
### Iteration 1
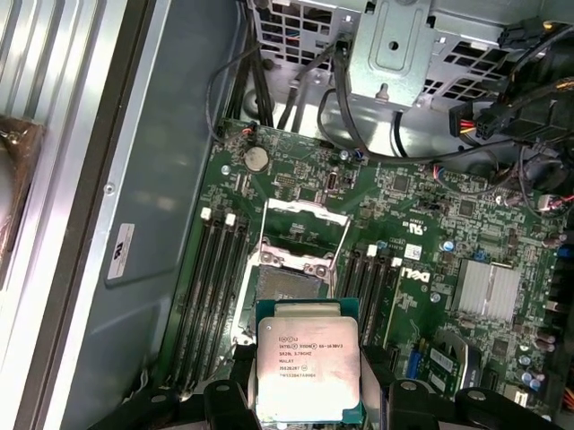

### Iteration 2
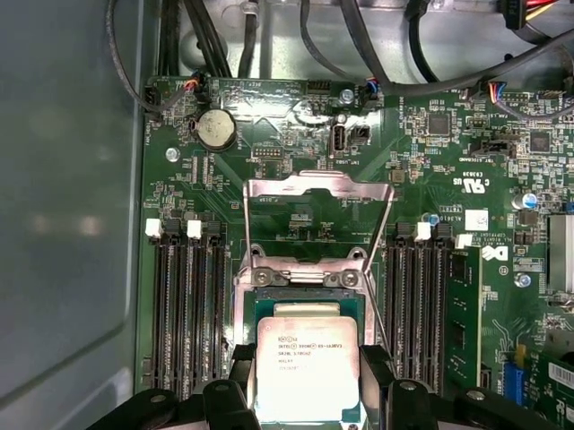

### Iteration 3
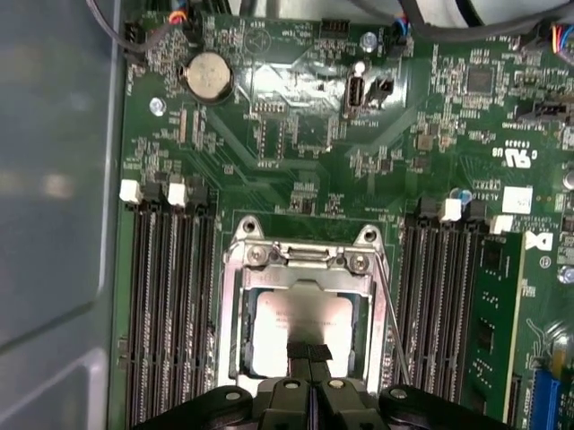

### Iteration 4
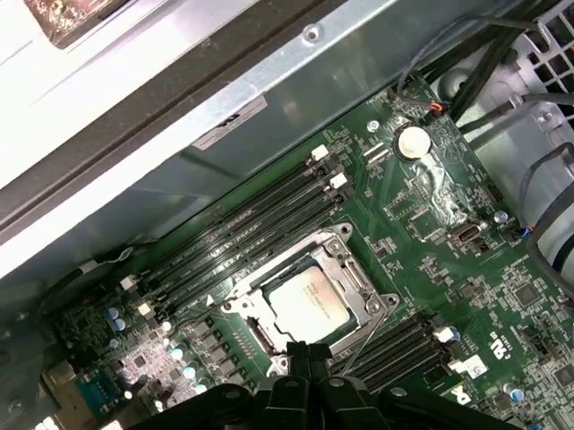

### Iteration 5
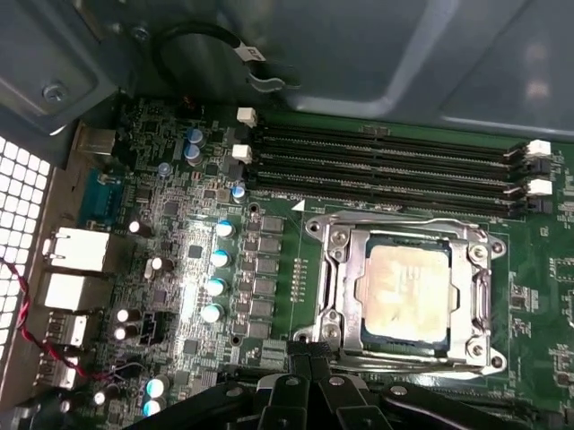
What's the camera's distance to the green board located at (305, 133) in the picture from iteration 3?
163 mm

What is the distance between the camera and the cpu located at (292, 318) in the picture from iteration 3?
158 mm

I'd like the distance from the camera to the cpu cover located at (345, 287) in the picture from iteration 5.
170 mm

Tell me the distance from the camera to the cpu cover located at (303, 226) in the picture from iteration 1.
298 mm

